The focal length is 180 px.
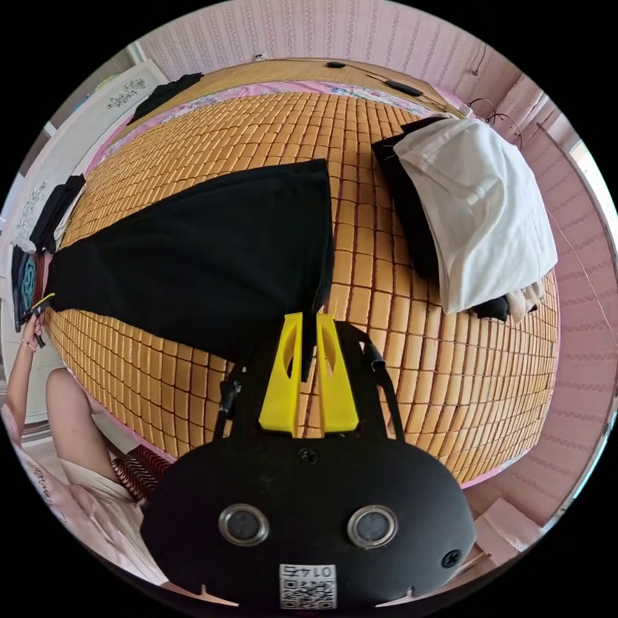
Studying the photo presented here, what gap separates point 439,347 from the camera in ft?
0.572

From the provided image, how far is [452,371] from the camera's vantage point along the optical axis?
169 millimetres

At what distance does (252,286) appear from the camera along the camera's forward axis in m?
0.174

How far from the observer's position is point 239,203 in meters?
0.187

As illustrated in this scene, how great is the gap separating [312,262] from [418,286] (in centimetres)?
12.1

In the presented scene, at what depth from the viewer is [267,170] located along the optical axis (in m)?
0.193

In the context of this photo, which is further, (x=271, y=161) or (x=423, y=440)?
(x=271, y=161)

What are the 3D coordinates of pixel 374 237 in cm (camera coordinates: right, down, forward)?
(7.4, -8.9, 18.8)

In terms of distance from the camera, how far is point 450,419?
161mm

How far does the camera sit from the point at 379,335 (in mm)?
176

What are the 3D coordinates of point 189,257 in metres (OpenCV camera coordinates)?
(-0.140, -0.067, 0.177)

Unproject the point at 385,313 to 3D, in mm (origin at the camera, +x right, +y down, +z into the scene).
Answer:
(78, -2, 178)

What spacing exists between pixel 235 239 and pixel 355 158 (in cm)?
21.6

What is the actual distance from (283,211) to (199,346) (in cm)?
17.6

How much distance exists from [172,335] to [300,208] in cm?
20.7

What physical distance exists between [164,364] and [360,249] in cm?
26.8

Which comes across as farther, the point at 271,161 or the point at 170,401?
the point at 271,161

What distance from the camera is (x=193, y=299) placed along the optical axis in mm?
174

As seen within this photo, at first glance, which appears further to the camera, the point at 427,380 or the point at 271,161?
the point at 271,161

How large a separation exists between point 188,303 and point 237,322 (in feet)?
0.210

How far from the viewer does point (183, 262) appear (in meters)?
0.177
